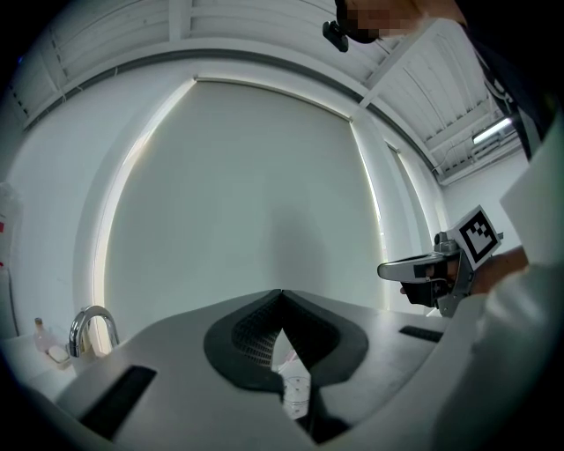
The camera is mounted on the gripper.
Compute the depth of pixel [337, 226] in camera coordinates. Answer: 73 cm.
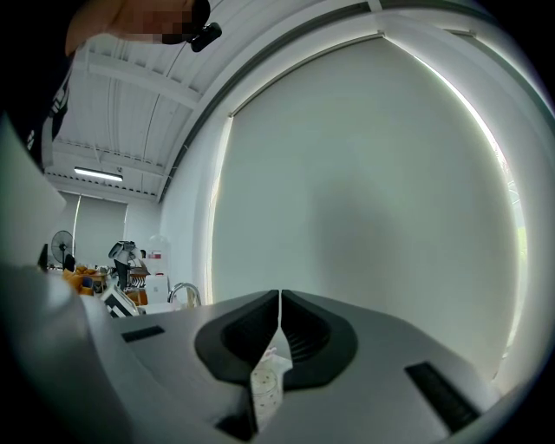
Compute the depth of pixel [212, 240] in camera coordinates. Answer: 89 cm.
